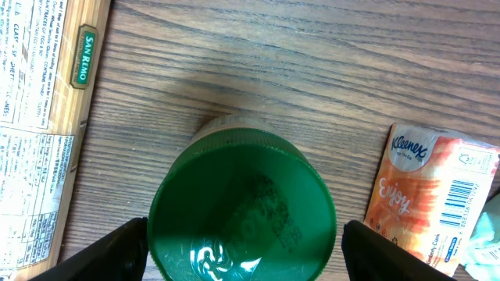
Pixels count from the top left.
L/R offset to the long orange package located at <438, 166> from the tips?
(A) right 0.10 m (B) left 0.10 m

(A)

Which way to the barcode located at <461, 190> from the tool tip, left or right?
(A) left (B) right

(B)

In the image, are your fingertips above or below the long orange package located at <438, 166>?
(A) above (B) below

(B)

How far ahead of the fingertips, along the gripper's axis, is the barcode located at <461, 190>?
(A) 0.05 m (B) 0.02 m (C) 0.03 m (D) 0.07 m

(C)

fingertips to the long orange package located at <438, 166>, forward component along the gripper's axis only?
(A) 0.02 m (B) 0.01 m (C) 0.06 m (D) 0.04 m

(D)

